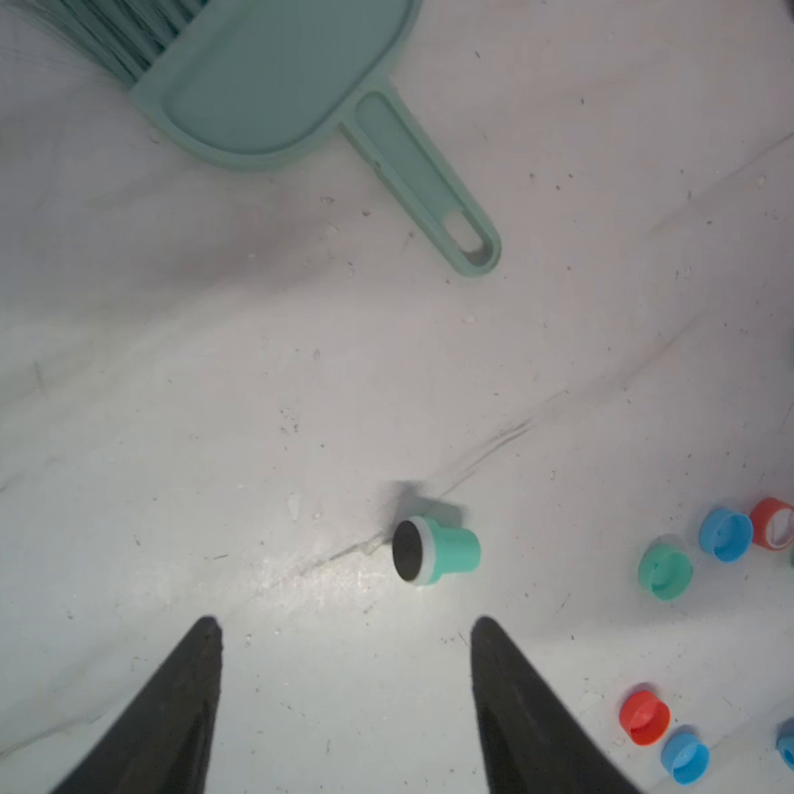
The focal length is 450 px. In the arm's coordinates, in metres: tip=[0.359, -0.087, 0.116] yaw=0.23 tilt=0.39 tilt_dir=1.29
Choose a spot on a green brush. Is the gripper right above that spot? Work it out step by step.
Green brush: pixel (250, 78)
Spot straight below the gripper: (307, 486)
Error right in the image: about -0.019 m
Error up in the image: about 0.144 m
Image right, in the arm's axes = (cos(yaw), sin(yaw)) = (cos(0.23), sin(0.23)) = (0.974, 0.228)
Image up, in the arm's axes = (-sin(yaw), cos(yaw)) = (-0.228, 0.974)
Move = error right * image right + error up * image up = -0.019 * (0.974, 0.228) + 0.144 * (-0.228, 0.974) = (-0.051, 0.136) m
Goal = tip + move = (0.359, -0.087) + (-0.051, 0.136) = (0.308, 0.049) m
Distance to move = sqrt((-0.051)^2 + 0.136^2) = 0.145 m
Lined up (within 0.02 m)? 0.145 >= 0.02, so no
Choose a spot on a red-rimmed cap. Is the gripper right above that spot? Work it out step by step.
Red-rimmed cap: pixel (775, 519)
Spot straight below the gripper: (307, 486)
Error right in the image: about 0.254 m
Error up in the image: about -0.035 m
Image right, in the arm's axes = (cos(yaw), sin(yaw)) = (cos(0.23), sin(0.23)) = (0.974, 0.228)
Image up, in the arm's axes = (-sin(yaw), cos(yaw)) = (-0.228, 0.974)
Move = error right * image right + error up * image up = 0.254 * (0.974, 0.228) + (-0.035) * (-0.228, 0.974) = (0.255, 0.024) m
Goal = tip + move = (0.359, -0.087) + (0.255, 0.024) = (0.614, -0.063) m
Distance to move = sqrt(0.255^2 + 0.024^2) = 0.256 m
Lined up (within 0.02 m)? 0.256 >= 0.02, so no
